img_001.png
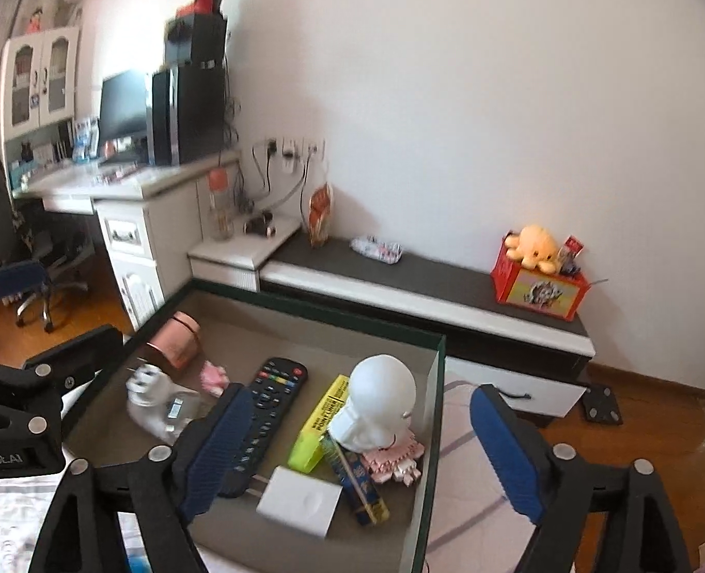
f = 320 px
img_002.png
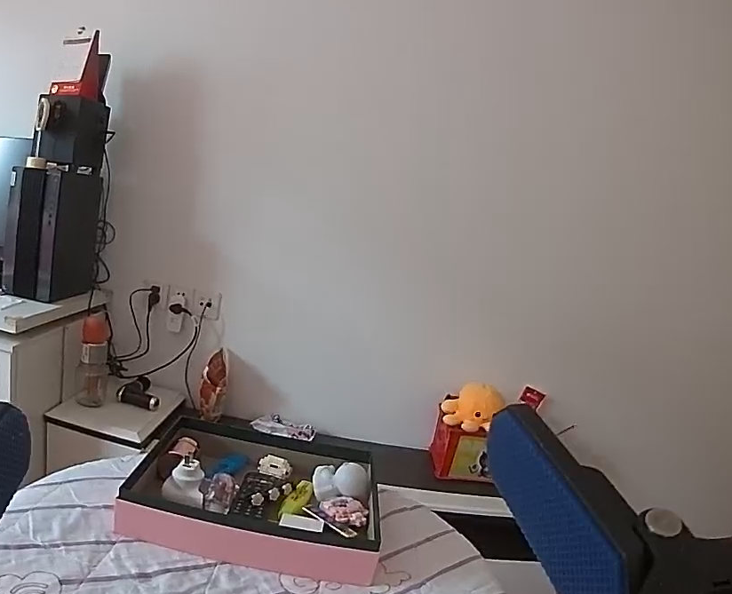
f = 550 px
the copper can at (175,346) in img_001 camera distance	0.260 m
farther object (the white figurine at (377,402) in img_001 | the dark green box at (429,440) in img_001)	the dark green box
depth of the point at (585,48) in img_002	1.590 m
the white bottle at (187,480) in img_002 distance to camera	0.582 m
